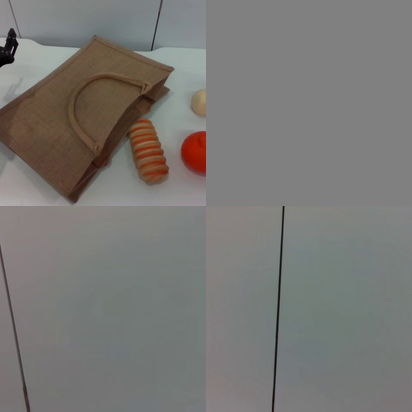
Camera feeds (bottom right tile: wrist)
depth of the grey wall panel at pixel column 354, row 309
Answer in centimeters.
41.6 cm.
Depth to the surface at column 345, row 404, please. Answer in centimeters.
The depth is 40.5 cm.
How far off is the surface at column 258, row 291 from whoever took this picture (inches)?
About 16.0 in.
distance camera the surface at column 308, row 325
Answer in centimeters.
I'd estimate 40.6 cm.
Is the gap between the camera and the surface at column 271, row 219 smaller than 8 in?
No
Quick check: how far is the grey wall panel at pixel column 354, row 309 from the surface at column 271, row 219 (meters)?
Best guess: 0.195 m.
